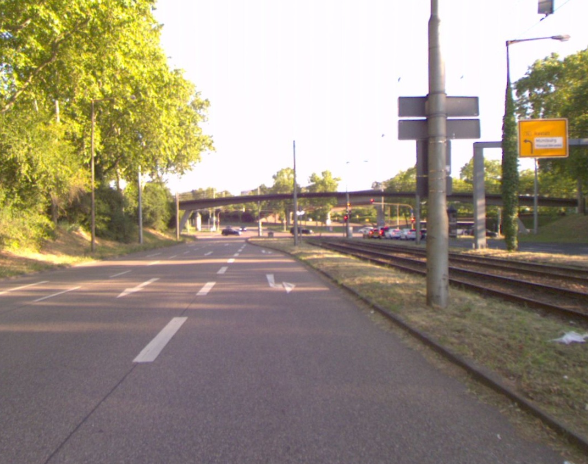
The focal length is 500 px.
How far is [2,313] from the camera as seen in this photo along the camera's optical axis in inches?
402

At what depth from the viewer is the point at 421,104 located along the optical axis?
8532mm

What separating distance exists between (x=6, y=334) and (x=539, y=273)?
1611 cm

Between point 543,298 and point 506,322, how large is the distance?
4404 mm

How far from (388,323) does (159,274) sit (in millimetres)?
12483

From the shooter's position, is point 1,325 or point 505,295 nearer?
point 1,325

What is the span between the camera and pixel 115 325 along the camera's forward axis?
8.71m

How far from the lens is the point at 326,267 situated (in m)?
17.9

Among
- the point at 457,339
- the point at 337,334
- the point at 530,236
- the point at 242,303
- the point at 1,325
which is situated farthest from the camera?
the point at 530,236

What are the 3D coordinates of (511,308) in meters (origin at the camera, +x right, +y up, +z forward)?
(4.16, -1.50, 10.18)

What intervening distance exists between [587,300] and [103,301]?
1096 centimetres

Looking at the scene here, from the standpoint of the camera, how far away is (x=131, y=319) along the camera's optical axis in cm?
920

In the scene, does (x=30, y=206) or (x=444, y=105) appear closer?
(x=444, y=105)

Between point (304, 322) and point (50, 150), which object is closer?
point (304, 322)

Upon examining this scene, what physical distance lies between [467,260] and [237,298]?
15221mm

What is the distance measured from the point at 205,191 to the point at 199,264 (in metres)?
54.0

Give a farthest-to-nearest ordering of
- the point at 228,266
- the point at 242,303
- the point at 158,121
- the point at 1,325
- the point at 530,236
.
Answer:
the point at 530,236 → the point at 158,121 → the point at 228,266 → the point at 242,303 → the point at 1,325

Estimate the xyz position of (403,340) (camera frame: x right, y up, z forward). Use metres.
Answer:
(1.46, -1.53, 7.16)

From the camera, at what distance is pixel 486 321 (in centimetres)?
799

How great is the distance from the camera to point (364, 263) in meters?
20.2

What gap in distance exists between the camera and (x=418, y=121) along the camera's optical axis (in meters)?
8.60

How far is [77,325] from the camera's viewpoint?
8845mm

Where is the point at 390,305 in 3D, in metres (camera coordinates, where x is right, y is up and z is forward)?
(1.73, -1.37, 9.59)
